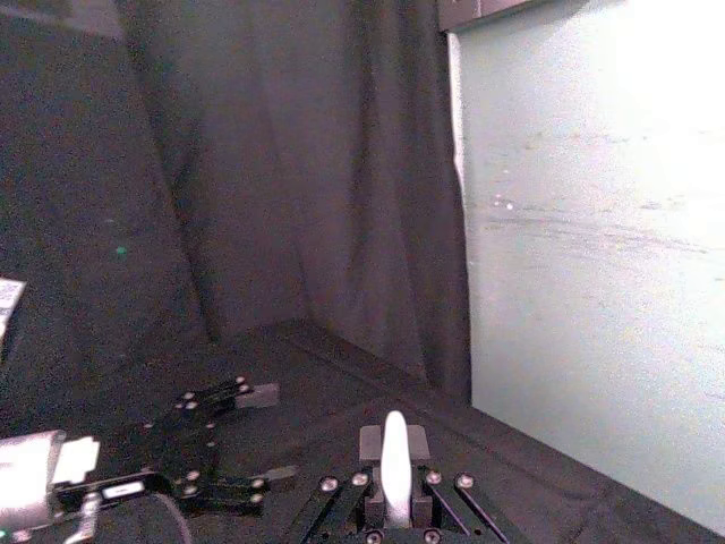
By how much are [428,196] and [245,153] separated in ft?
1.080

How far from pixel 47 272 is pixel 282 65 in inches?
18.42

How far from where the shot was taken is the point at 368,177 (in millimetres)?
807

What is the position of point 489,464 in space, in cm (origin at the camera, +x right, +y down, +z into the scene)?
(12.3, 18.4, 42.6)

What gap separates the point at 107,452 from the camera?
30.2 cm

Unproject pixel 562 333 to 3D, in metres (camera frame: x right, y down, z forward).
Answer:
(0.335, 0.102, 0.743)

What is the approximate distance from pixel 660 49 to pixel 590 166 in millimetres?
159

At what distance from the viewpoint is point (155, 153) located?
2.164 feet

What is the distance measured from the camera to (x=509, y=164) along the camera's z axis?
74.5 cm

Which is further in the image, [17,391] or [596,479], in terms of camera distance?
[17,391]

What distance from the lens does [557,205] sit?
0.694 metres

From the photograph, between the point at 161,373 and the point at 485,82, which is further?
the point at 485,82

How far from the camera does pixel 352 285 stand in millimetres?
862

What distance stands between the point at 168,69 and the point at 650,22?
0.642 m

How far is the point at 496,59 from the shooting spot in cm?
71.3

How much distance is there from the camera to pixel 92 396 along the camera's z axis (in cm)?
64.8

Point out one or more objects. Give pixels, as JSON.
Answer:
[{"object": "white handle", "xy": [393, 455]}]
